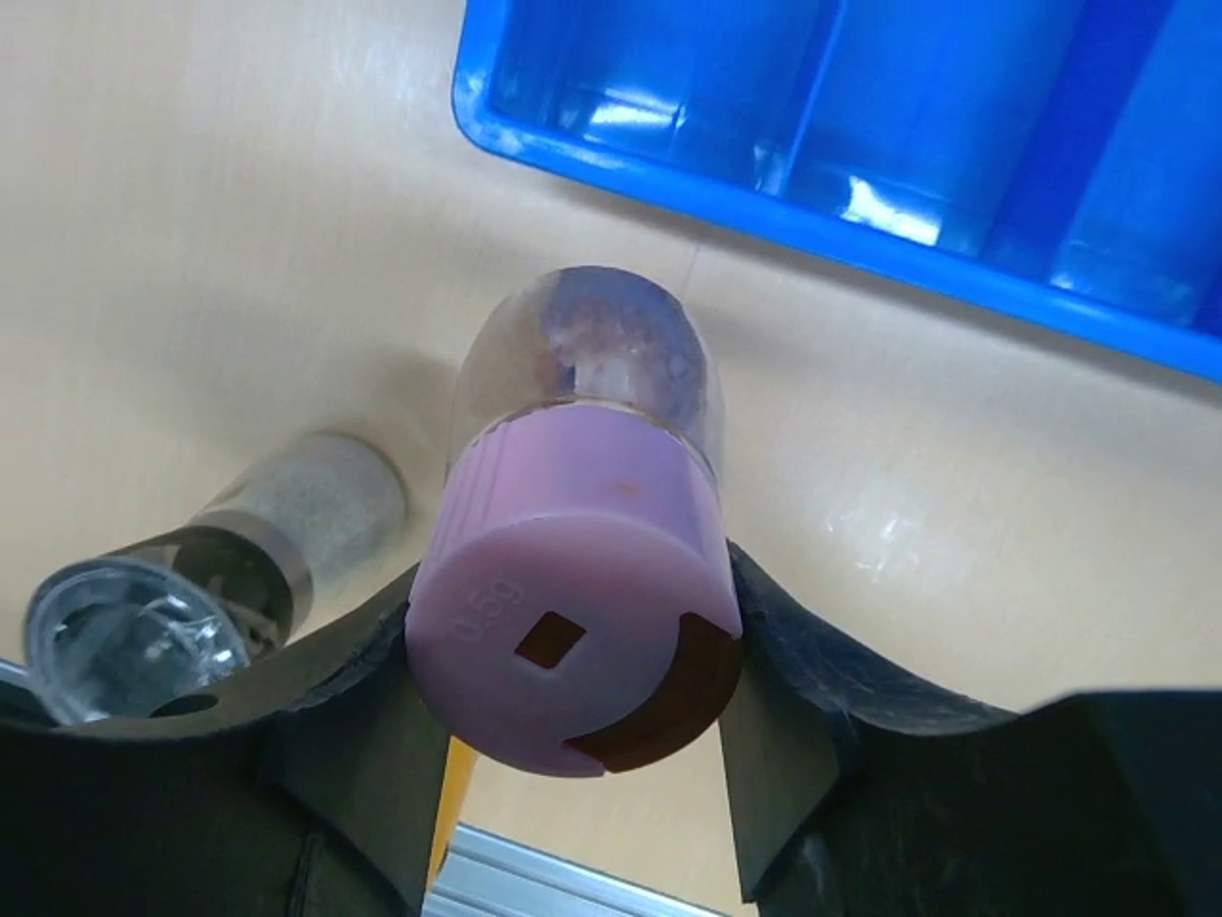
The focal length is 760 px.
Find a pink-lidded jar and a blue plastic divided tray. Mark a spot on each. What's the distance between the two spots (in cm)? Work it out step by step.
Pink-lidded jar: at (575, 629), depth ≈ 10.1 cm
Blue plastic divided tray: at (1012, 157), depth ≈ 25.8 cm
Gap in the image plane ≈ 19.2 cm
Depth gap = 25.8 − 10.1 = 15.7 cm
Straight-line distance = √(gap in the image plane² + depth gap²) = √(19.2² + 15.7²) = 24.8 cm
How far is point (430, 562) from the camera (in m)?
0.100
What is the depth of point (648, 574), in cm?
9.8
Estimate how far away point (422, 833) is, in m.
0.105
